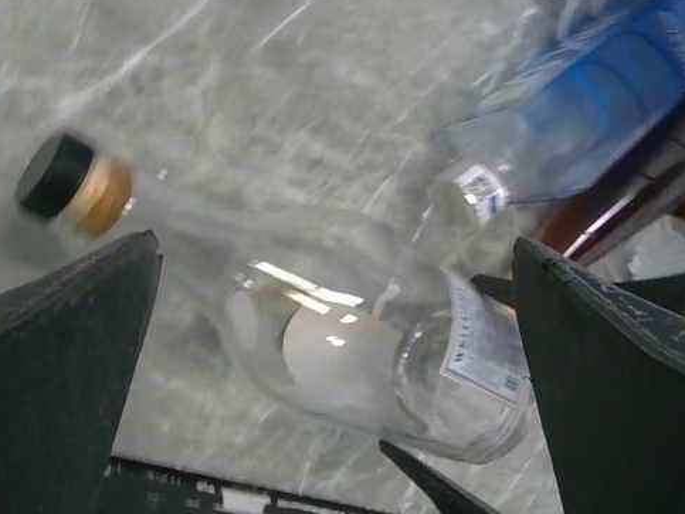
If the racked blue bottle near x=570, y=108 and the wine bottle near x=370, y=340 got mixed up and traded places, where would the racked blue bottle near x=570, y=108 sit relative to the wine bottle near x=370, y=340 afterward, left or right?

left

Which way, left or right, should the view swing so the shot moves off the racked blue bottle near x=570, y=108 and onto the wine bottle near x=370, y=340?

left

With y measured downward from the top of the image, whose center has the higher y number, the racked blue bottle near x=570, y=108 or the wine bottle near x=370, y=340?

the wine bottle

